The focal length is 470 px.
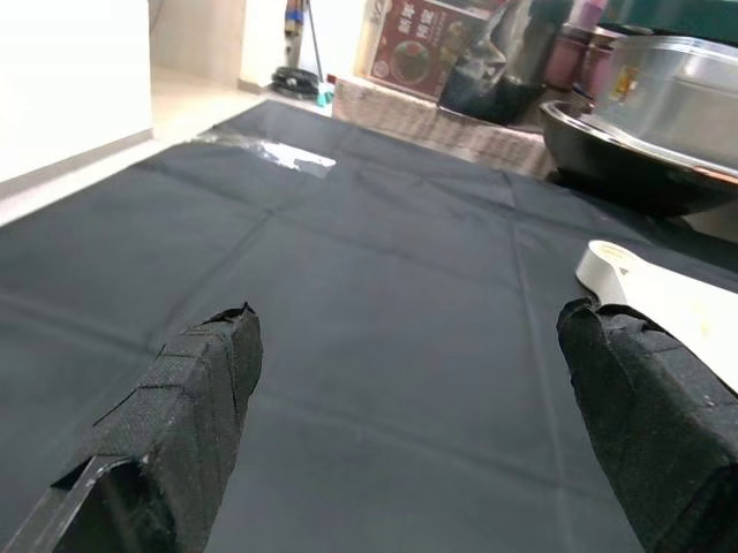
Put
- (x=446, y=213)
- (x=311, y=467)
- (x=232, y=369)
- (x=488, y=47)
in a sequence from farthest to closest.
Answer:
(x=488, y=47) > (x=446, y=213) > (x=311, y=467) > (x=232, y=369)

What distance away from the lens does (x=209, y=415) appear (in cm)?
7.6

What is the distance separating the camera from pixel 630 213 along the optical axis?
0.673 m

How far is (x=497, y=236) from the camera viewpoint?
0.496 m

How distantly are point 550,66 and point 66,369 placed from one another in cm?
114.5

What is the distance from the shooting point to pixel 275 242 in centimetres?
37.7

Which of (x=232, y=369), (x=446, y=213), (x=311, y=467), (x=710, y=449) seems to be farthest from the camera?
(x=446, y=213)

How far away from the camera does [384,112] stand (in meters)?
1.113

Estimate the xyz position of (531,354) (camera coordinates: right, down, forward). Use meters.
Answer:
(0.117, 0.060, 0.339)

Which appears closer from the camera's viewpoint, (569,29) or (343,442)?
(343,442)

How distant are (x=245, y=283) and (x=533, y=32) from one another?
38.51 inches

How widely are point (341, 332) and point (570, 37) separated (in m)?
1.038

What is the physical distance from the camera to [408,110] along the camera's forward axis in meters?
1.101

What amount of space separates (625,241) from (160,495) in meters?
0.627

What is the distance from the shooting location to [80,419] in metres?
0.211

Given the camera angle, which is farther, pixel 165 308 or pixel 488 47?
pixel 488 47

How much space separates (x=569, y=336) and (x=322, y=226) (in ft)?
1.097

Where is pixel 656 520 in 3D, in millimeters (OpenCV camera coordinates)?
(44, 38, 71)

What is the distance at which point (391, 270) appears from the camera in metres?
0.387

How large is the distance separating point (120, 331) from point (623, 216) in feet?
2.116

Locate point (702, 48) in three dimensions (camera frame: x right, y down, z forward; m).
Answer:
(0.447, -0.298, 0.628)

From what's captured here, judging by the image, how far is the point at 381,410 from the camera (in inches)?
10.23

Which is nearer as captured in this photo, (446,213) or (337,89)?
(446,213)
